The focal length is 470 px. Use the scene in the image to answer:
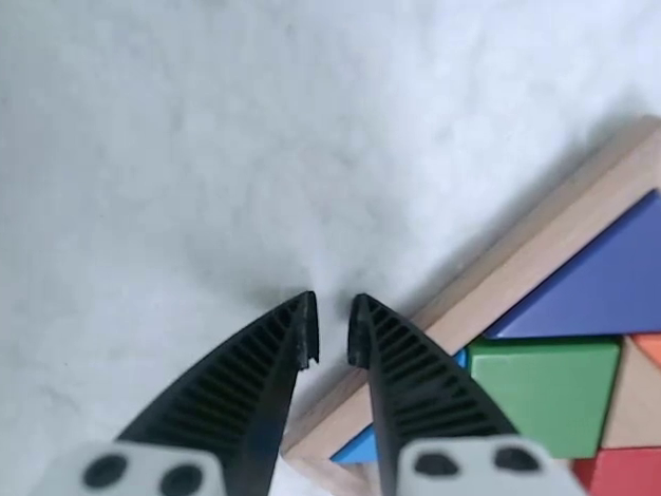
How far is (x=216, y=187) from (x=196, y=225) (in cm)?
1.1

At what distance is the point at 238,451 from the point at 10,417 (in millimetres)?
99

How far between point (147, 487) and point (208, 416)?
0.066ft

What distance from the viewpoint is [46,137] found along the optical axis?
10.9cm

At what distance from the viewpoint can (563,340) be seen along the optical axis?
0.115 meters

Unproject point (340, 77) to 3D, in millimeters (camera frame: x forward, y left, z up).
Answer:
(105, -2, 37)

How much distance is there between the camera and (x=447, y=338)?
0.114m

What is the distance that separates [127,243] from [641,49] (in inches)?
4.97

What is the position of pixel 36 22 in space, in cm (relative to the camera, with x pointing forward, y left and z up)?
(10.1, 6.1, 4.7)

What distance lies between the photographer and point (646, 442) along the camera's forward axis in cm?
12.4

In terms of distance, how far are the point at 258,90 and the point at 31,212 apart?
62mm

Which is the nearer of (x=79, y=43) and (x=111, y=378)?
(x=79, y=43)

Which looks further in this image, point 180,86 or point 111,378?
point 111,378

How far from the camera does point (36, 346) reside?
0.130 metres

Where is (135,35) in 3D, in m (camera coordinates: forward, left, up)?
(0.102, 0.041, 0.045)

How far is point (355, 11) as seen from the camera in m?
0.100

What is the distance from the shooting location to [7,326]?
0.127m

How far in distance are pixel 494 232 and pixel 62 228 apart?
0.105m

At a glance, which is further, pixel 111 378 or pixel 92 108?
pixel 111 378

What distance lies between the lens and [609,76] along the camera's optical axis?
0.104 m

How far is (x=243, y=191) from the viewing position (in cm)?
11.4
